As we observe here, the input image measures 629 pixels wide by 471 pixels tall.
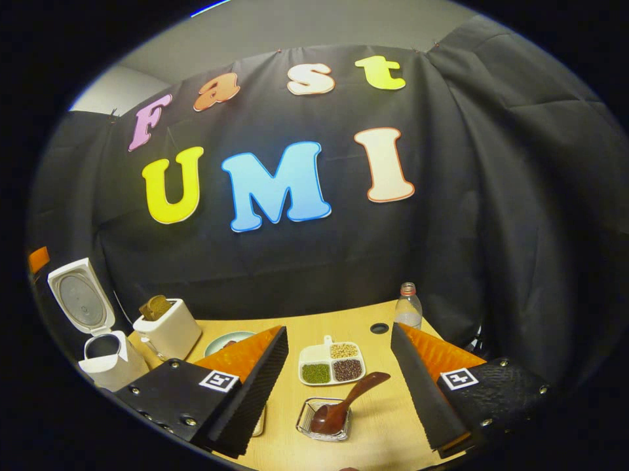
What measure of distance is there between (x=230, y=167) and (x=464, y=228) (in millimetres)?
881

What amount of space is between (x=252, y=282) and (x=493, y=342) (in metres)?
0.95

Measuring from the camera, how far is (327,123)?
0.68 metres

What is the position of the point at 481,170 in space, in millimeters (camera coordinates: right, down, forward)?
(610, -286, 568)

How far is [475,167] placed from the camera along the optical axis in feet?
1.96

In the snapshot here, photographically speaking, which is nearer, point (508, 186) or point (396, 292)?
point (508, 186)

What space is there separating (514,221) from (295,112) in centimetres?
88.4

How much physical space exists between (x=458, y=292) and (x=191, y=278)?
1.03 m

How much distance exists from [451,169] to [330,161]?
456 mm

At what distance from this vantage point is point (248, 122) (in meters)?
0.67

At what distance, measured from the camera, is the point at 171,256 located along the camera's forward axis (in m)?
0.71

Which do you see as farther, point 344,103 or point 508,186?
point 344,103

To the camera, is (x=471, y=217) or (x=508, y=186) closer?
(x=508, y=186)

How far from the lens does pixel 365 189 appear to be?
0.69 metres

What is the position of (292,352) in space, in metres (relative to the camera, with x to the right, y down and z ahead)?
(-0.070, 0.366, 0.498)

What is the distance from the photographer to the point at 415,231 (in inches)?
27.36

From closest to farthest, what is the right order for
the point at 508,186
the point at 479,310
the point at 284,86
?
the point at 508,186 < the point at 479,310 < the point at 284,86

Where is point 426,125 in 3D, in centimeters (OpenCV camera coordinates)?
(43.0, -51.1, 64.9)

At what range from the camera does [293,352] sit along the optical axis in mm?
501

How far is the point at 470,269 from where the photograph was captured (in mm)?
603

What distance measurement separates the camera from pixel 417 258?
27.75 inches

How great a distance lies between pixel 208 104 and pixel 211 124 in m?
0.14

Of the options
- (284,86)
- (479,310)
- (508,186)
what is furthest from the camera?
(284,86)
